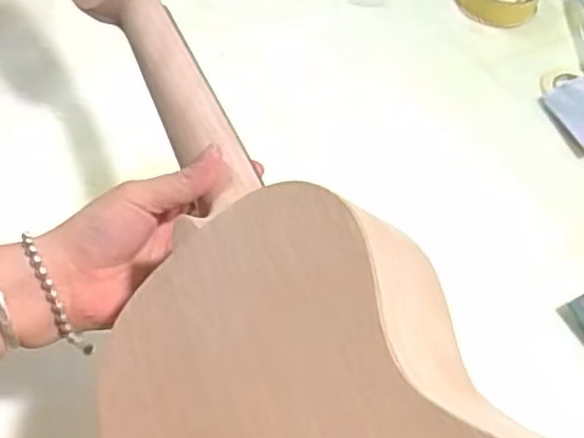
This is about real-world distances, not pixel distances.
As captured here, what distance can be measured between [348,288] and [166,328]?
9.3cm

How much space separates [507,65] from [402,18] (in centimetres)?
10.8

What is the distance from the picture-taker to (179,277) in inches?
12.02

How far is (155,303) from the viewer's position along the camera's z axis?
31.0 centimetres

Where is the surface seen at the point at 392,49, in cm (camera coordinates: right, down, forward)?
(9.1, -15.5, 65.0)

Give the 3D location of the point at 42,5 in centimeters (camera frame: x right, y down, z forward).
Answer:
(-22.9, -19.6, 63.5)

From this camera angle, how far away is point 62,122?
578 millimetres

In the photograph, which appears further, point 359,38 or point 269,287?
point 359,38

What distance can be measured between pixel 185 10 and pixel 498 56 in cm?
29.6

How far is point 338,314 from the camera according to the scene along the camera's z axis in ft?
0.808

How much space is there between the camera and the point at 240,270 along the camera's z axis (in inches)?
11.08

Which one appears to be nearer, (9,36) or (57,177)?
(57,177)

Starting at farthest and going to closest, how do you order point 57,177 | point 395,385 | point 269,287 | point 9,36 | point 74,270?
1. point 9,36
2. point 57,177
3. point 74,270
4. point 269,287
5. point 395,385

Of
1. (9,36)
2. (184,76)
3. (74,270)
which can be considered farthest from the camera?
(9,36)

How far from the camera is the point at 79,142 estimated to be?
0.572 meters

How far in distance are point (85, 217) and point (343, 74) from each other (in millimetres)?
348

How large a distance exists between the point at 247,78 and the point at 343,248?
40.7 centimetres

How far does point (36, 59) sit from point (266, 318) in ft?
1.468

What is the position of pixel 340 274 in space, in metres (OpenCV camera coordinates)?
(0.017, 0.020, 0.251)

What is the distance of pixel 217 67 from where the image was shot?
625mm

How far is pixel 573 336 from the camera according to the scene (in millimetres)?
504

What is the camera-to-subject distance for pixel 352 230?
256 mm
